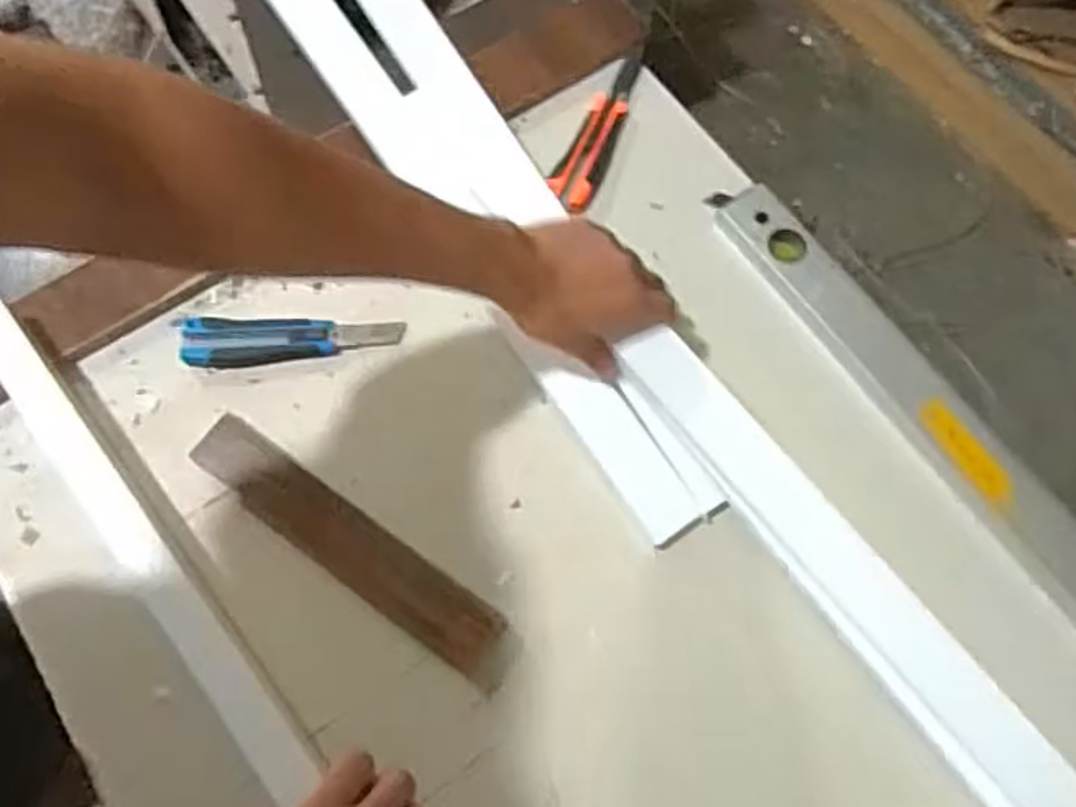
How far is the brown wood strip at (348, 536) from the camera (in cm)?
69.6
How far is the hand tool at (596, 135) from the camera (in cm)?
84.6
